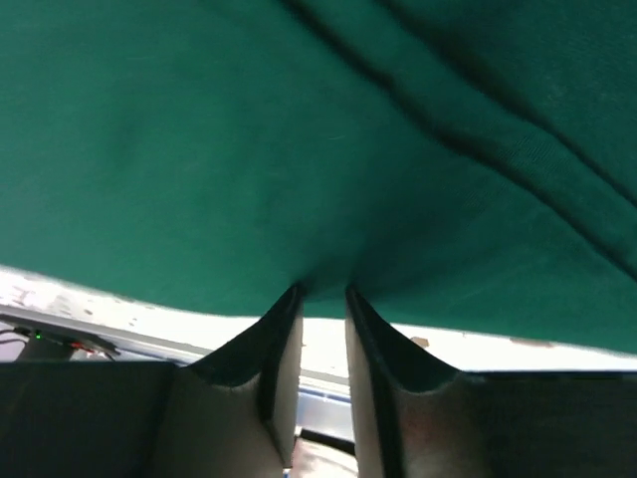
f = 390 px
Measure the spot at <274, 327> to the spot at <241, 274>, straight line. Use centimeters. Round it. 7 cm
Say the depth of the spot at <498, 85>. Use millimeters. 88 mm
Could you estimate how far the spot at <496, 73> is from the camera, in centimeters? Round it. 8 cm
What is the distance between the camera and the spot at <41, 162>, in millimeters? 132 mm
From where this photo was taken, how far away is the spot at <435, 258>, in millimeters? 143 mm
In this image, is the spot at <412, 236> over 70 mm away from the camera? Yes
